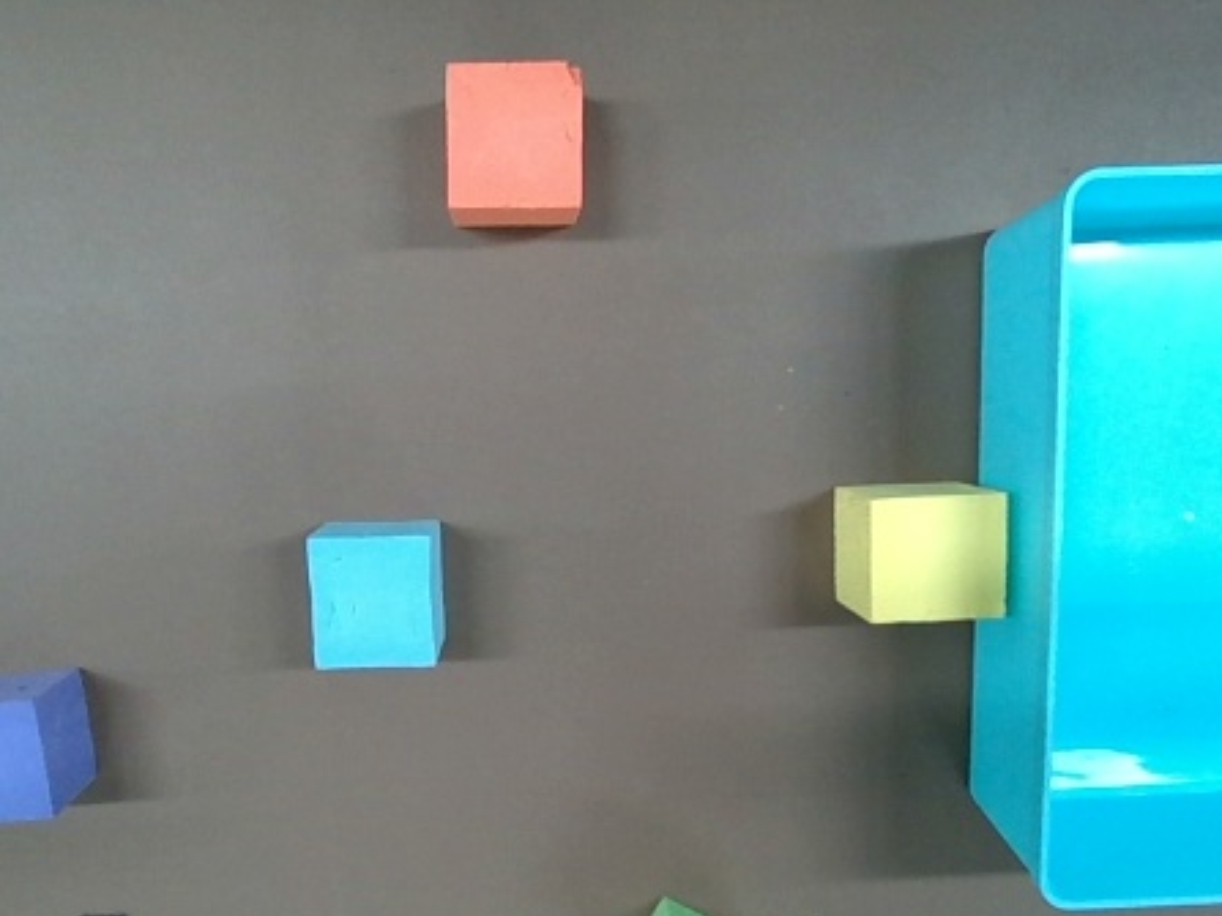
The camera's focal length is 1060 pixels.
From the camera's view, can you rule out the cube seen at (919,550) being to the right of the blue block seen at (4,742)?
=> no
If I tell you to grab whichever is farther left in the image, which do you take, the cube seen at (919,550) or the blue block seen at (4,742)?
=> the blue block
